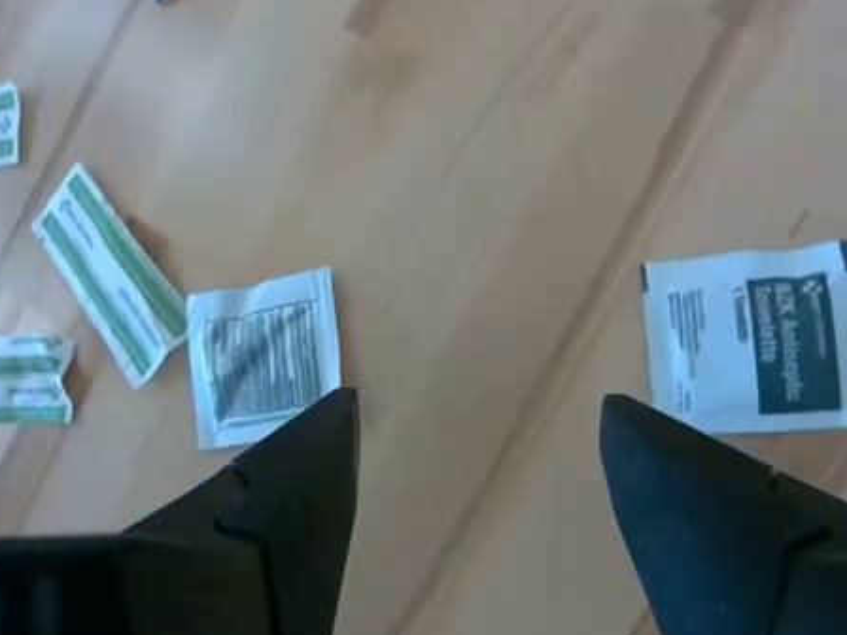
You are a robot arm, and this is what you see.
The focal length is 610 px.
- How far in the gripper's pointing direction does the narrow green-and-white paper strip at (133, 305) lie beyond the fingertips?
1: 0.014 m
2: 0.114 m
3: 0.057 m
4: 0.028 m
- 2: 0.114 m
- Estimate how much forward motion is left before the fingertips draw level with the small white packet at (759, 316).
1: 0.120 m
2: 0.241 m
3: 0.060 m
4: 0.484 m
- 3: 0.060 m
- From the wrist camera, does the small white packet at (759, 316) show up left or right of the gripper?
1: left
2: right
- 2: right
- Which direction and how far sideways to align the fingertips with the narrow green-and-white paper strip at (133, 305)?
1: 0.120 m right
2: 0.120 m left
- 2: 0.120 m left
